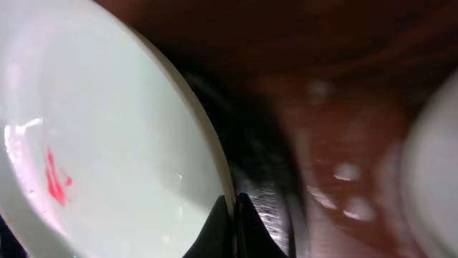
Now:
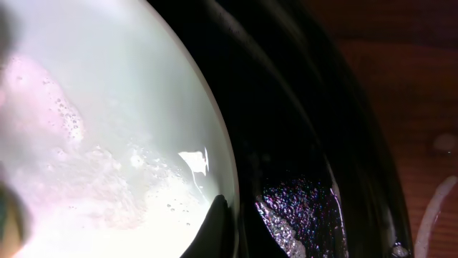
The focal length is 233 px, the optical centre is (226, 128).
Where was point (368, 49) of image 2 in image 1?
[248, 77]
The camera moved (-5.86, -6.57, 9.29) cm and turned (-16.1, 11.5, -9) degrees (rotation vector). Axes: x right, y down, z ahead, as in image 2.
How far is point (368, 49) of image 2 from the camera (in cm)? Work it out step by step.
Match in image 1: (248, 77)
Lens distortion: small
Corrected for the turn = (248, 77) rotated by (16.1, -11.5, 9) degrees = (215, 3)
Shift in x = 215 - 368 = -153 px
Pixels from centre = 215 - 226 = -11 px
Depth = (focal length * move right - pixels from centre * move ahead) / shift = (233 * (-5.86) - (-11) * 9.29) / (-153) = (-1365.38 - (-102.19)) / (-153) = -1263.19 / (-153) = 8.3 cm
